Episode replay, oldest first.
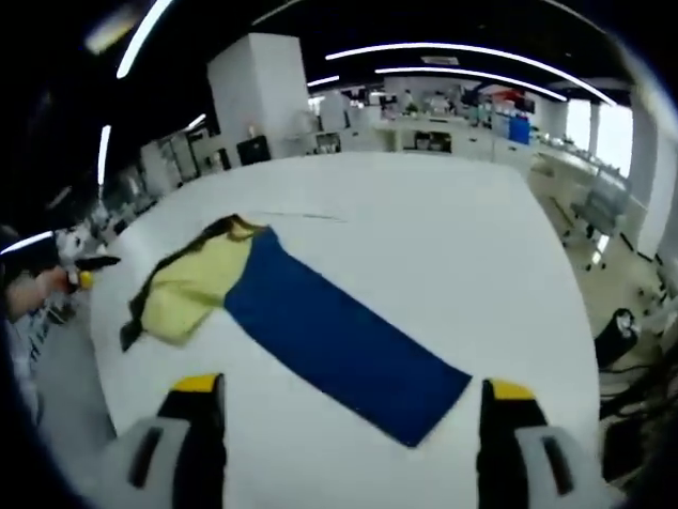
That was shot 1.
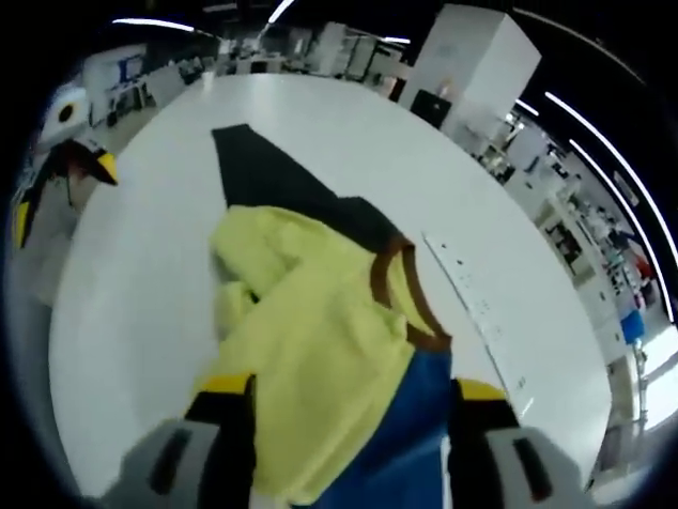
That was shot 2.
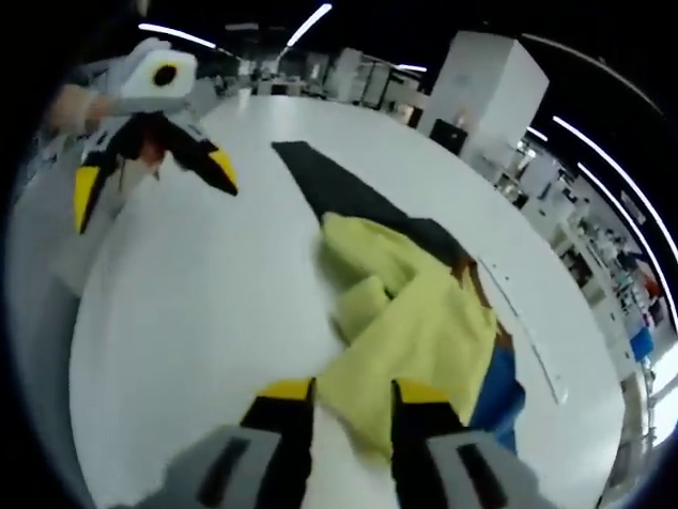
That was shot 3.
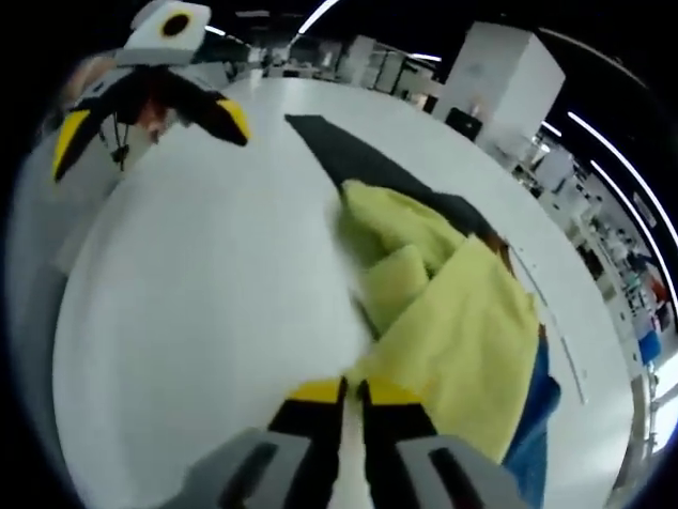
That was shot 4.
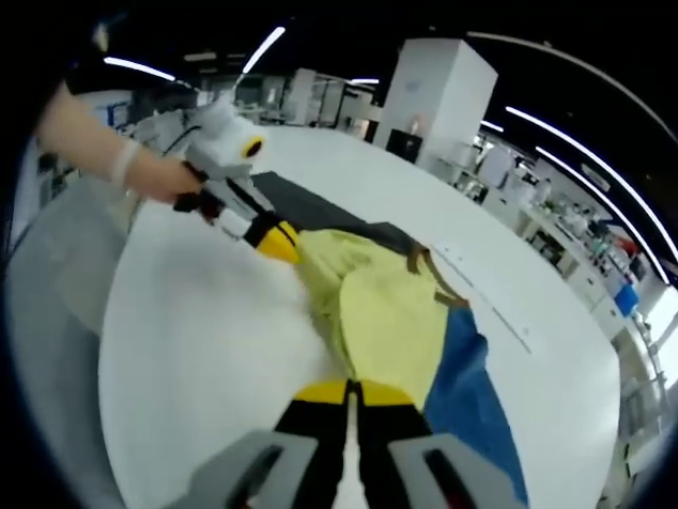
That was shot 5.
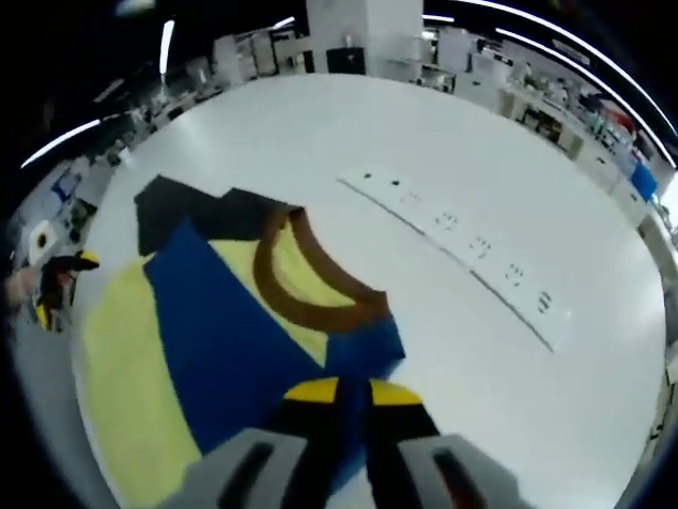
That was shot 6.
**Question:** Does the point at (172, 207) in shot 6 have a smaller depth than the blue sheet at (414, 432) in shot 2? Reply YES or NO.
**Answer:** NO

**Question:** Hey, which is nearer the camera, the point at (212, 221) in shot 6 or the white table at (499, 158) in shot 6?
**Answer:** the point at (212, 221) in shot 6

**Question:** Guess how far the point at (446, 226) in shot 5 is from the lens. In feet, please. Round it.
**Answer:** around 2 feet

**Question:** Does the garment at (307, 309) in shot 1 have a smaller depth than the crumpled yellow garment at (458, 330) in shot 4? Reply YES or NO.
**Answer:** NO

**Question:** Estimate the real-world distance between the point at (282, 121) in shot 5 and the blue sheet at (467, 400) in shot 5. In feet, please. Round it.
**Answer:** around 20 feet

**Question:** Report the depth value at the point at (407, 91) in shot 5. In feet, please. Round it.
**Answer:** around 8 feet

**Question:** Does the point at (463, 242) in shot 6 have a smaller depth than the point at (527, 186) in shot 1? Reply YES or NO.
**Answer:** YES

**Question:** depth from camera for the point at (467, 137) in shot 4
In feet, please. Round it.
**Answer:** around 6 feet

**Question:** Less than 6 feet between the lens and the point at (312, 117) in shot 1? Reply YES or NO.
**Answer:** NO

